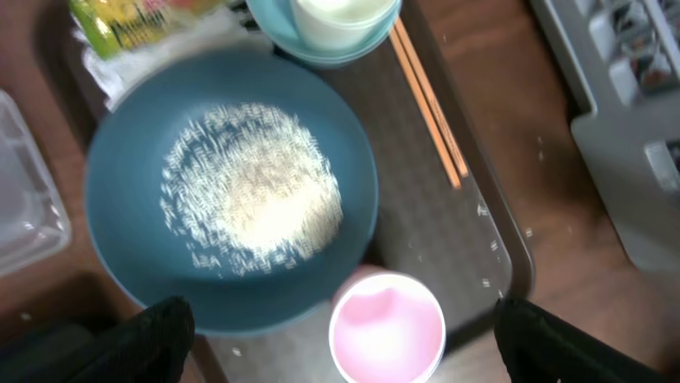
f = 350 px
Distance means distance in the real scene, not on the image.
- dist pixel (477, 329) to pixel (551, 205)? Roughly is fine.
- About 0.14 m.
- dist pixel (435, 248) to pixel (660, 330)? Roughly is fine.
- About 0.25 m.
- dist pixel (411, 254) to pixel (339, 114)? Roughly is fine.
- About 0.14 m.
